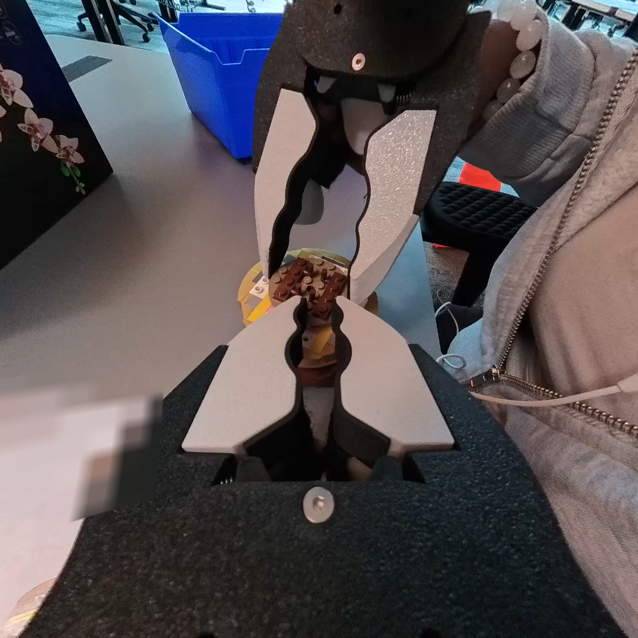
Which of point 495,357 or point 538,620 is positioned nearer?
point 538,620

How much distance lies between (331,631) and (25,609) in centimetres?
18.1

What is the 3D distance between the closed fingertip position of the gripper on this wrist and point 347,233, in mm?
178

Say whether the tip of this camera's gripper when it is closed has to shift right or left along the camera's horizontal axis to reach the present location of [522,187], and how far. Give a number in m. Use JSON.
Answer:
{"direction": "right", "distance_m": 0.176}

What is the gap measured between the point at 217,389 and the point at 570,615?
0.080 metres

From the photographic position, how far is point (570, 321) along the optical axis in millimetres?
129

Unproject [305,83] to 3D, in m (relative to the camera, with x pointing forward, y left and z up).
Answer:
(0.127, 0.006, 0.112)

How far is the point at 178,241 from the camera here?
0.860 ft

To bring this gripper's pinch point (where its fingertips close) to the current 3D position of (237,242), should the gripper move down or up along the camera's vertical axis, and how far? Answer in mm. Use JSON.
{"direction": "up", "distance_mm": 68}

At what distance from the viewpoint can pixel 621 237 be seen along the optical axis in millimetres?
119

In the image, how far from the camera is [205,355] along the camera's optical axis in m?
0.199

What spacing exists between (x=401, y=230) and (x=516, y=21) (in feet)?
0.430

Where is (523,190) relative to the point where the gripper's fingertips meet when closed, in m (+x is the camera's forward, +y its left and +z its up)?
(0.092, -0.180, 0.104)

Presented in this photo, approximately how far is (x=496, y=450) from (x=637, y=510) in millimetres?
82

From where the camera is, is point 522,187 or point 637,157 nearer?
point 637,157

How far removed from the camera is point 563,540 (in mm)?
48

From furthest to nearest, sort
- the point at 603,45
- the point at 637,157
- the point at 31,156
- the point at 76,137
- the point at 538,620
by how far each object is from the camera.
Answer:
the point at 76,137 → the point at 31,156 → the point at 603,45 → the point at 637,157 → the point at 538,620

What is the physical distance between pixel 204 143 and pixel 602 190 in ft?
1.407

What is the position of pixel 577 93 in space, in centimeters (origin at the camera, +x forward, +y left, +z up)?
(16.6, -16.0, 14.0)

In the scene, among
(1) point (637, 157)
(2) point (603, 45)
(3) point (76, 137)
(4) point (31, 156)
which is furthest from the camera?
(3) point (76, 137)

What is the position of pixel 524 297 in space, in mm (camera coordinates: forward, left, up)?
(153, -118, 12)

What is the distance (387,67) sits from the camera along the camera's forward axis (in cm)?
11.0

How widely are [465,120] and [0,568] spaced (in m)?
0.289

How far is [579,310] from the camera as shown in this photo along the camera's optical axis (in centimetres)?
12.6

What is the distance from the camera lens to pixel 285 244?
156mm

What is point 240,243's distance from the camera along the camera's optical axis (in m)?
0.271

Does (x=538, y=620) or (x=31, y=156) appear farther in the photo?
(x=31, y=156)
